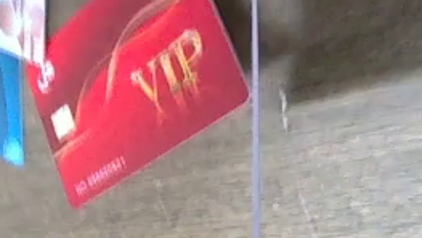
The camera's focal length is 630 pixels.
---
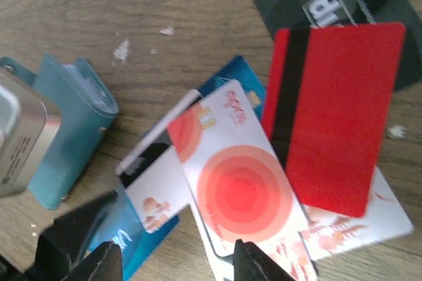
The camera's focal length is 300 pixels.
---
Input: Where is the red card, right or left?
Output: Right.
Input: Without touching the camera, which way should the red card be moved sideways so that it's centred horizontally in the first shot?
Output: Right.
